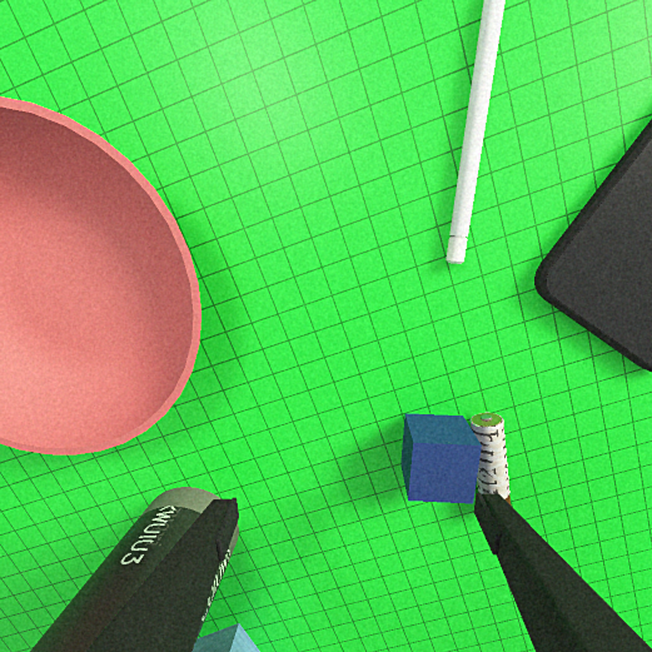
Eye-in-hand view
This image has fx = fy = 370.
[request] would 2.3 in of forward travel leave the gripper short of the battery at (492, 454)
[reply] No
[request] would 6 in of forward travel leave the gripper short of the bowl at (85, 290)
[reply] No
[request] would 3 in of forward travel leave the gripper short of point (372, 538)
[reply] No
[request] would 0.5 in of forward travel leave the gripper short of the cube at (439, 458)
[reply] Yes
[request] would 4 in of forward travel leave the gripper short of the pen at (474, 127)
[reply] No
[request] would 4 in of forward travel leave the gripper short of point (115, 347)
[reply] No
